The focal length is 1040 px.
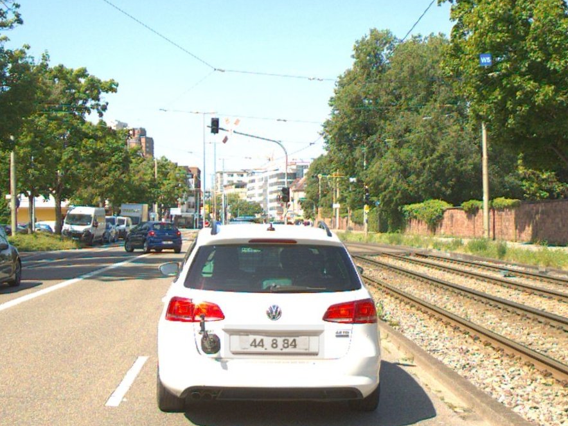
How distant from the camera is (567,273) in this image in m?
27.3

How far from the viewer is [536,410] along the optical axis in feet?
27.0

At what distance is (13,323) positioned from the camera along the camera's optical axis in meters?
14.9

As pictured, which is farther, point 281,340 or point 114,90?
point 114,90

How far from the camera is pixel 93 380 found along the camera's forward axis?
379 inches

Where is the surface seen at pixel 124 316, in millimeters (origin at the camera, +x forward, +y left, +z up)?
(15954, 2456, -1517)

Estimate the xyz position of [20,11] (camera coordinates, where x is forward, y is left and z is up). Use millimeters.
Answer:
(34985, 8917, 6500)

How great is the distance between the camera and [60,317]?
51.7ft

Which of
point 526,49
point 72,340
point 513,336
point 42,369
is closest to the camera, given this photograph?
point 42,369

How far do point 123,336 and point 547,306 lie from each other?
8804 mm

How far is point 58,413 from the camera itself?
26.0 ft

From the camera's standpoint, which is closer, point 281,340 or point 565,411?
point 281,340

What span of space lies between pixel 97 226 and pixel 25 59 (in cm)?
2487

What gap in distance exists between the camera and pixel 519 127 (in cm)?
4424

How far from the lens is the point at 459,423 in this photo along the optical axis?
781 centimetres

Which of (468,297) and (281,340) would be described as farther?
(468,297)

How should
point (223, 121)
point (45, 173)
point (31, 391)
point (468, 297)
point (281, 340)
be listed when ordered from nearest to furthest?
point (281, 340)
point (31, 391)
point (468, 297)
point (223, 121)
point (45, 173)

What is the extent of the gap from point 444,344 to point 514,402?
4.08m

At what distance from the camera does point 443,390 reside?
936 cm

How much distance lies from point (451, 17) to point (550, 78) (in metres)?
5.08

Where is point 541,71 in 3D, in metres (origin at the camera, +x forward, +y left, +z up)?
(45.02, -11.15, 5.83)

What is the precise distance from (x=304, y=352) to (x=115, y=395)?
242 cm

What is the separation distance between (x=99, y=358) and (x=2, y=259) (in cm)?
1333
